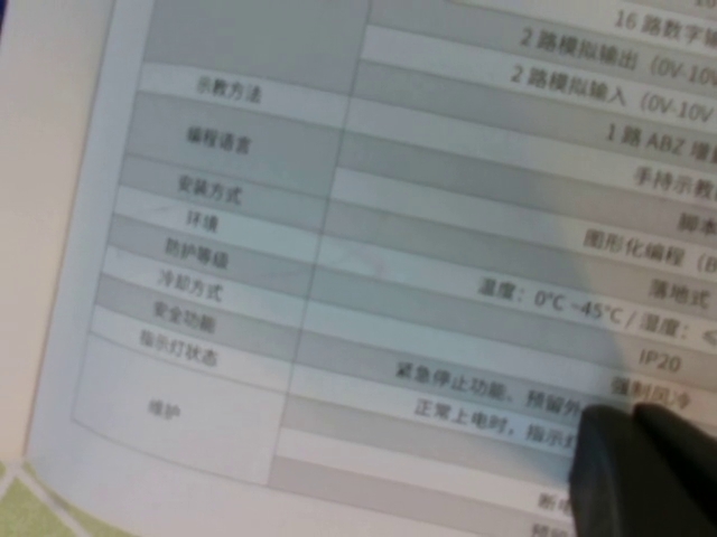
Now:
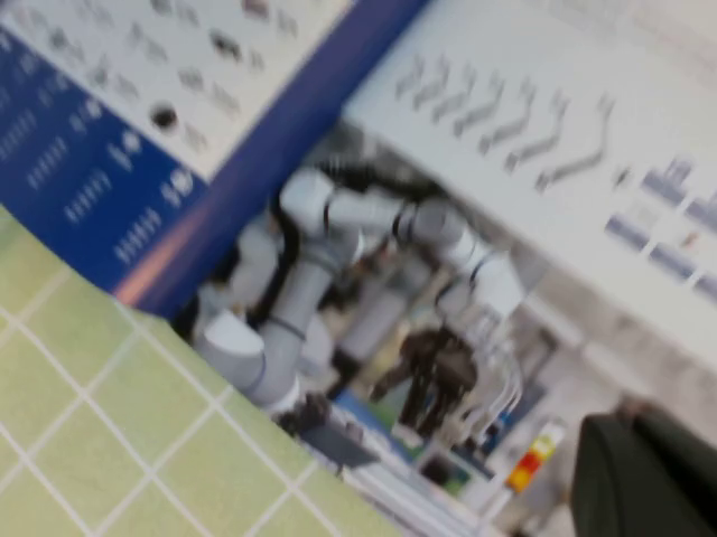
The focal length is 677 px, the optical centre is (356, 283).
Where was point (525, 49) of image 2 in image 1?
out of view
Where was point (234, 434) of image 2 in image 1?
out of view
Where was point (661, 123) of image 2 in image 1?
out of view
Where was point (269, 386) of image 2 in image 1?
out of view
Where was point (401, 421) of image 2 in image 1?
out of view
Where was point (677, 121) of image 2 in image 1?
out of view
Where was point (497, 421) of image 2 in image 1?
out of view
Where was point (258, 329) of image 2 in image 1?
out of view
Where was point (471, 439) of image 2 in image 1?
out of view
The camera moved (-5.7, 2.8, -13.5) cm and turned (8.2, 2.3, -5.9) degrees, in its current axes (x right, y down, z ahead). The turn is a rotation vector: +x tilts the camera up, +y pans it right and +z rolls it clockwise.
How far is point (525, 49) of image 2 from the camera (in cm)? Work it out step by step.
Same point in image 1: out of view, so can't triangulate
Estimated depth: about 26.8 cm
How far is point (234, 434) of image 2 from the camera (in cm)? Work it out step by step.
Same point in image 1: out of view, so can't triangulate
Estimated depth: about 27.4 cm
